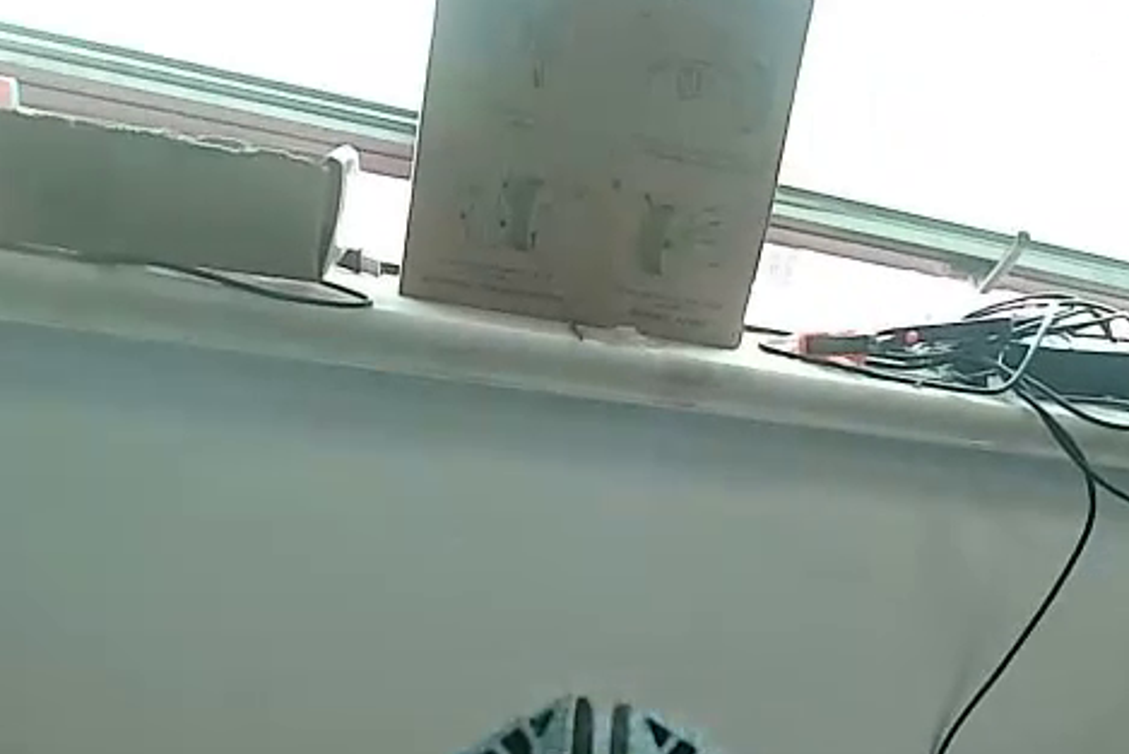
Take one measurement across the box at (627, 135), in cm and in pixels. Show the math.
Real span ≈ 17.3 cm
Opposite edges: (424, 102), (778, 161)
Span in the image = √((778 - 424)² + (161 - 102)²) = 359 px
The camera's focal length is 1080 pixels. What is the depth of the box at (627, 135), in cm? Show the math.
Distance = focal length × real span / span in the image = 1080 × 17.3 / 359 = 52.0 cm
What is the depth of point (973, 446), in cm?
55.5
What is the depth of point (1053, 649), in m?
0.64
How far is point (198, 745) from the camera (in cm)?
52.2
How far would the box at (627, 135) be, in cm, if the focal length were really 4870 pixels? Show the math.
Distance = focal length × real span / span in the image = 4870 × 17.3 / 359 = 234.7 cm
